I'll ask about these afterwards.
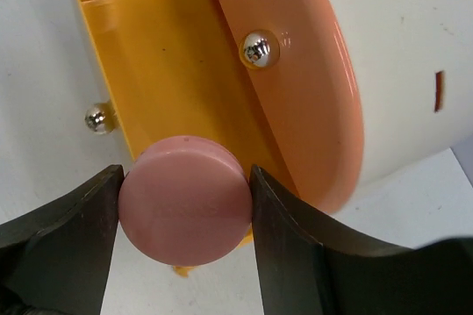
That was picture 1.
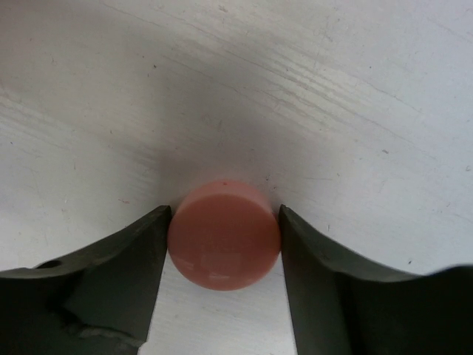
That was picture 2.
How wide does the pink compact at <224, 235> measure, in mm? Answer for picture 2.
52
